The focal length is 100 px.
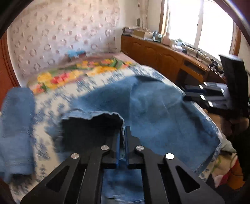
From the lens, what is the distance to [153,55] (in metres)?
1.420

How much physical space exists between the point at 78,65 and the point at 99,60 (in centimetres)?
30.2

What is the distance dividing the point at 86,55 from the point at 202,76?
6.435 ft

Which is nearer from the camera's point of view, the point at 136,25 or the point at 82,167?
the point at 82,167

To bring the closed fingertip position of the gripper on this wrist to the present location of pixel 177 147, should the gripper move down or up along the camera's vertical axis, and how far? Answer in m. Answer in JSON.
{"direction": "down", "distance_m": 0.048}

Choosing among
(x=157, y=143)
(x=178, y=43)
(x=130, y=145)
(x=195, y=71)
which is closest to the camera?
(x=130, y=145)

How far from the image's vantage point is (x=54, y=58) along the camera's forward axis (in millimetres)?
1431

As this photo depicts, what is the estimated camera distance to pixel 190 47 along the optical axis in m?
1.112

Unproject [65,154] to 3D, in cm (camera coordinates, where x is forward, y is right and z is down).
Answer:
(14.2, -10.9, 9.4)

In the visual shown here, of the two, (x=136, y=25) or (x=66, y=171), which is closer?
(x=66, y=171)

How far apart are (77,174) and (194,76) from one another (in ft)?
4.553

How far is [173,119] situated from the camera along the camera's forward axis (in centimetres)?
19.6

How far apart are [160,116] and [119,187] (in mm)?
160

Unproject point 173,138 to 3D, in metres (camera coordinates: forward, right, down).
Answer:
(0.166, 0.102, 0.068)

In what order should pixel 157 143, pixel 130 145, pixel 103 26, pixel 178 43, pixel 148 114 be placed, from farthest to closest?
pixel 103 26
pixel 178 43
pixel 148 114
pixel 157 143
pixel 130 145

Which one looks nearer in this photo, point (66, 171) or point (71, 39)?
point (66, 171)

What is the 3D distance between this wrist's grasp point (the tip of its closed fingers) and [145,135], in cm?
6.2

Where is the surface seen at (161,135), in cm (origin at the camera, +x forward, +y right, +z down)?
(17.0, 7.5, 6.0)

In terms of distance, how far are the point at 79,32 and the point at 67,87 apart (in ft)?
6.085

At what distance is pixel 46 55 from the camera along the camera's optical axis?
4.182 feet

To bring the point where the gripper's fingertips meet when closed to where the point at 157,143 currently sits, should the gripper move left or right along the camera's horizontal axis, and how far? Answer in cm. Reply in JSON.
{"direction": "right", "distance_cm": 6.4}

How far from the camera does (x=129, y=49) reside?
5.881ft

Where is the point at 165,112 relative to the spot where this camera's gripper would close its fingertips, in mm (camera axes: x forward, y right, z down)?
(75, 98, -16)

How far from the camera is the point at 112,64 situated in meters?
1.116

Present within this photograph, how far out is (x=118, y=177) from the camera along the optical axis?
0.113m

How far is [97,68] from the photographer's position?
3.388 feet

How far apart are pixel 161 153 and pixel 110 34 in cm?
224.1
